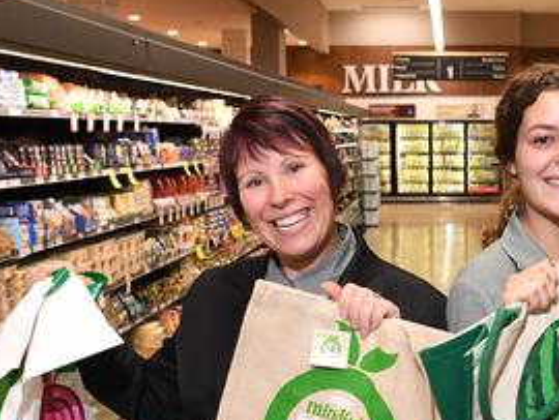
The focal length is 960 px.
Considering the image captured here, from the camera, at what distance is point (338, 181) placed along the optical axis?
1.69 meters

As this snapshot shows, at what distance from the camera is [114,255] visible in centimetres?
538

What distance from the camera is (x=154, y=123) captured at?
653 cm

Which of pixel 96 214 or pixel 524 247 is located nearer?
pixel 524 247

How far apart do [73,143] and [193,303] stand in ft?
12.3

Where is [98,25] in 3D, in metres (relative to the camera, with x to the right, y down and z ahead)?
(-0.80, -0.82, 4.57)

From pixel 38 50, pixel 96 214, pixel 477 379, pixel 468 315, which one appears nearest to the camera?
pixel 477 379

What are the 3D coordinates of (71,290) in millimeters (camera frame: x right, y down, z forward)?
(-357, 143, 1713)

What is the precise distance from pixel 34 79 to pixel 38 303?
2.81 metres

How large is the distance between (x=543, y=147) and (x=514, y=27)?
20610mm

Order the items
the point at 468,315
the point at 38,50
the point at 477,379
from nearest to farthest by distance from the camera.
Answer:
1. the point at 477,379
2. the point at 468,315
3. the point at 38,50

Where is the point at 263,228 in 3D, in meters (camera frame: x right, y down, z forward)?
(-0.02, 0.03, 1.62)

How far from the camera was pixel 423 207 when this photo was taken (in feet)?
71.7

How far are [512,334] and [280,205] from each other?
44cm

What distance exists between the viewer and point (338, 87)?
22.5m

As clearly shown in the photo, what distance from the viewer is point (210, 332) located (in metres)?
1.62

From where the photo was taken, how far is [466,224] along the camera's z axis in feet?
57.2

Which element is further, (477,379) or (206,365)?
(206,365)

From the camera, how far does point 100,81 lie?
590cm

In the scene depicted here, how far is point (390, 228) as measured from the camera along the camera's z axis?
1719 centimetres

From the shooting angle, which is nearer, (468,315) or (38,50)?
(468,315)

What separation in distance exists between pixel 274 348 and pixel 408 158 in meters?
22.1

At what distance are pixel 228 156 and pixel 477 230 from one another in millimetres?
15162
